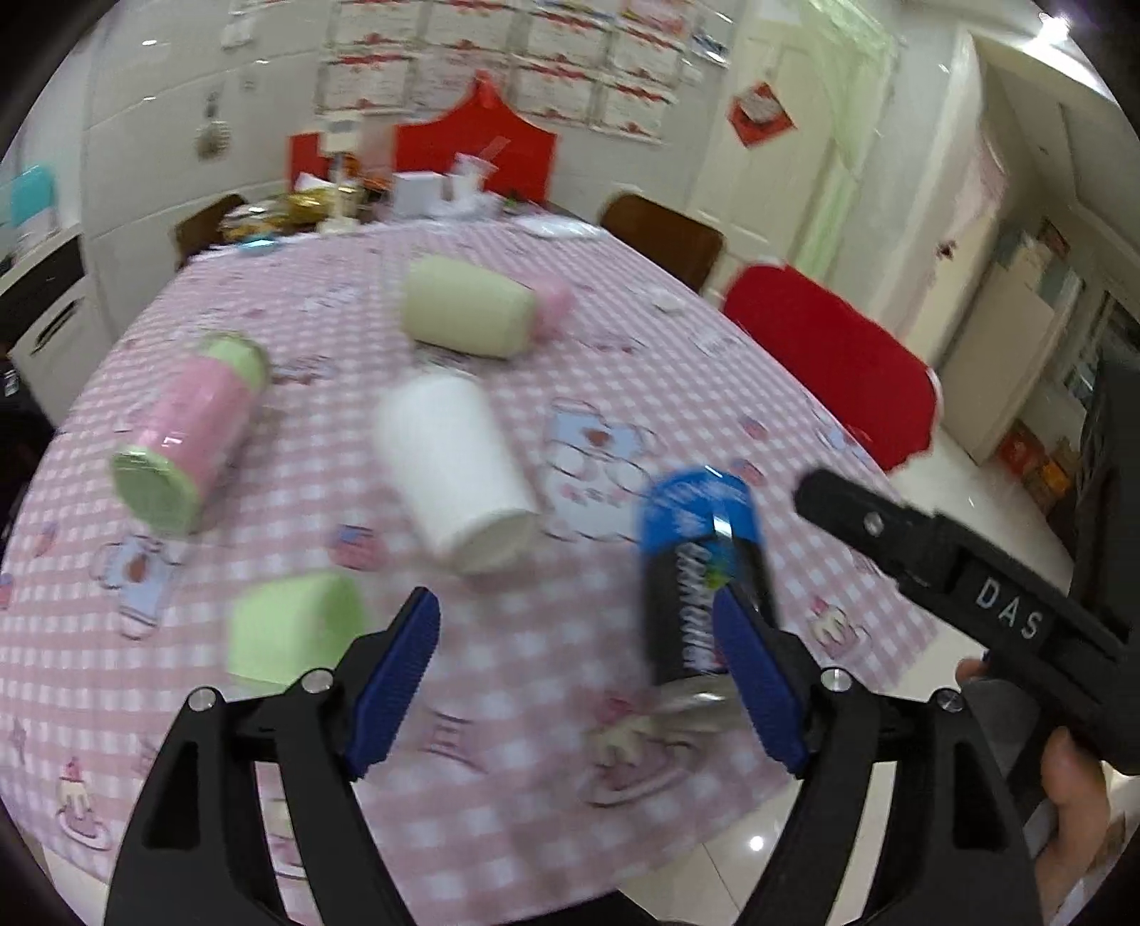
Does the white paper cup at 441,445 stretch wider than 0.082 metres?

No.

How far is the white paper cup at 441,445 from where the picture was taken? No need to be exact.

20 centimetres.

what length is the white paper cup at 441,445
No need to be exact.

11 centimetres.

